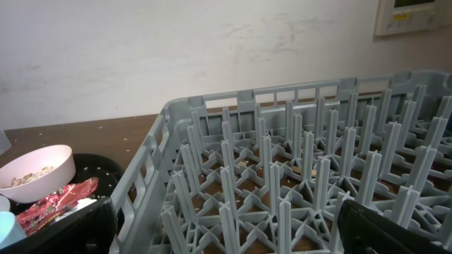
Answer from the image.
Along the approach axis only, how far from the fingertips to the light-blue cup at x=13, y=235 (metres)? 0.083
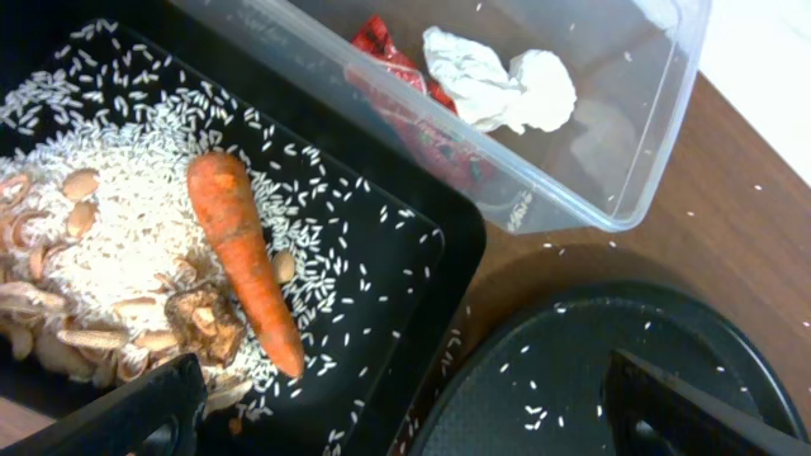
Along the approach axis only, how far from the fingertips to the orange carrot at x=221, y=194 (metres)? 0.125
